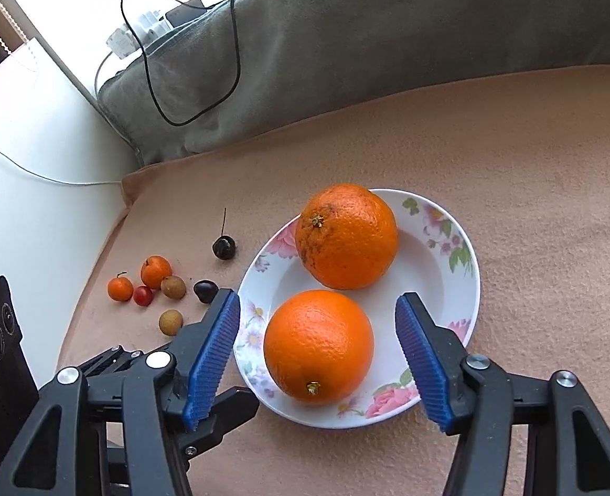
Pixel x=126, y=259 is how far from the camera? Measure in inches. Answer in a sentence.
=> Looking through the camera, pixel x=126, y=259 is about 18 inches away.
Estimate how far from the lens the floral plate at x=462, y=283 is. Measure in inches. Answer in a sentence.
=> The estimated depth of the floral plate at x=462, y=283 from the camera is 7 inches.
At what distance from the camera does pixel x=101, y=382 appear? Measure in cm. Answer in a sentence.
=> Pixel x=101, y=382 is at a depth of 7 centimetres.
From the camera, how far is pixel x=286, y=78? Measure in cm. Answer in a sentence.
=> The z-distance from the camera to pixel x=286, y=78 is 32 centimetres.
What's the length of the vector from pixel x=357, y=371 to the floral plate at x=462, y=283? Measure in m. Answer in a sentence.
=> In the real scene, pixel x=357, y=371 and the floral plate at x=462, y=283 are separated by 0.08 metres, point to point.
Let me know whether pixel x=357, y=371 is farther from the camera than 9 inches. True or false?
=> False.
